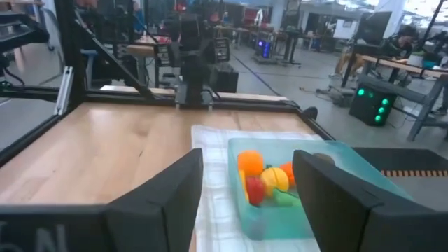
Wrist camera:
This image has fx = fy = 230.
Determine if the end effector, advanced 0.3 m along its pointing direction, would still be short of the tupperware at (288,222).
No.
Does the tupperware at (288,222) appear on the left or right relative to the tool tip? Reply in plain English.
right
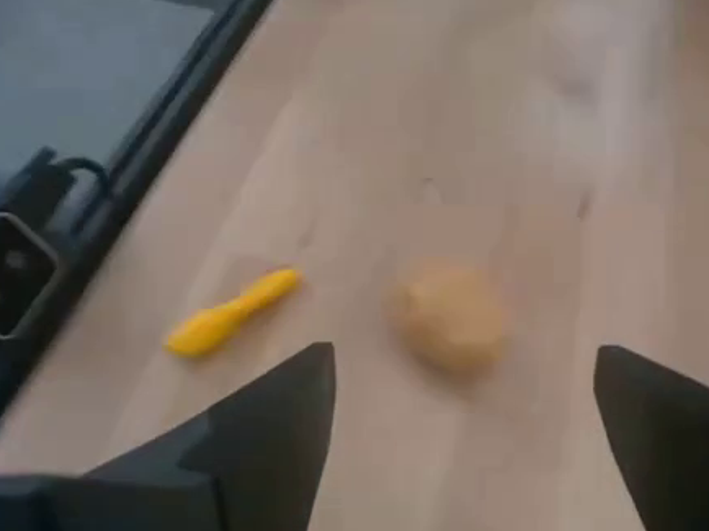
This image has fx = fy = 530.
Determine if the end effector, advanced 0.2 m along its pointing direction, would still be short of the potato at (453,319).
No.
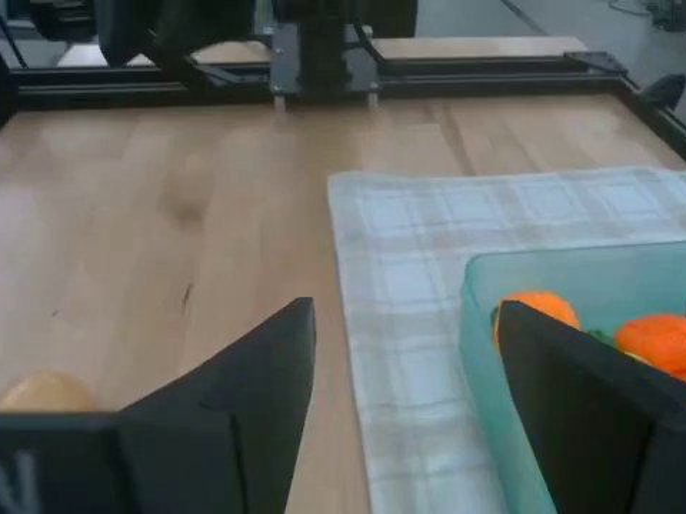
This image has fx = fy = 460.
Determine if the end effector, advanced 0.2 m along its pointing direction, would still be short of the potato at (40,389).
No.
